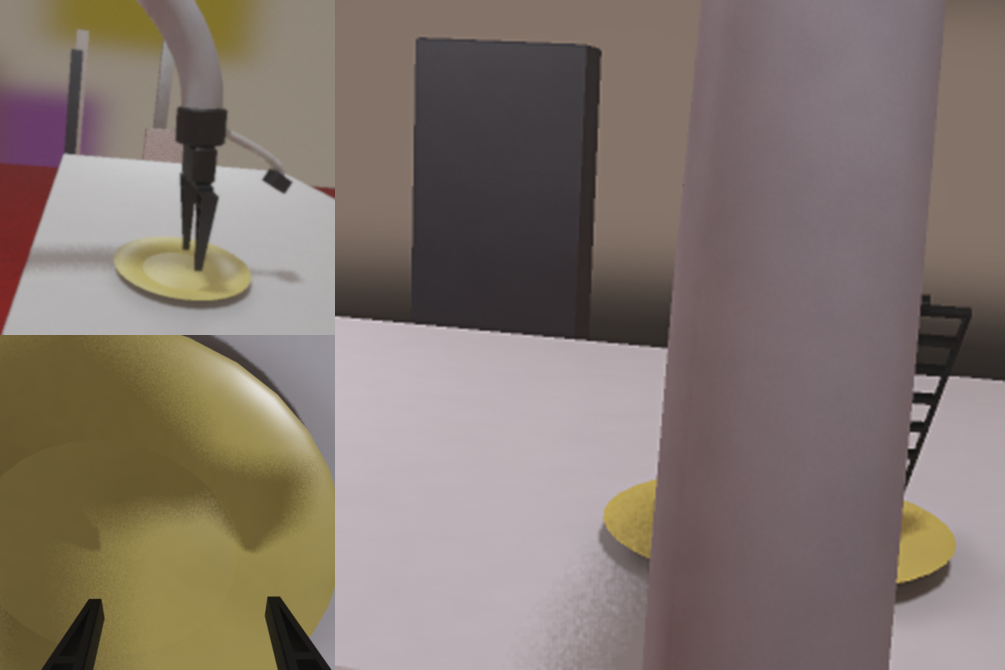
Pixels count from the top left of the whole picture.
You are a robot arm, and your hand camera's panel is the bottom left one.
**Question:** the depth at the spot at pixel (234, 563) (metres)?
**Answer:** 0.189

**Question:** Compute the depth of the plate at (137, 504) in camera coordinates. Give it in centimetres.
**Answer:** 17.4

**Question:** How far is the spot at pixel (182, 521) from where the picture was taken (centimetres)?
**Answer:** 17.8

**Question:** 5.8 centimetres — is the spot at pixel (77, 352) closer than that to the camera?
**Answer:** no

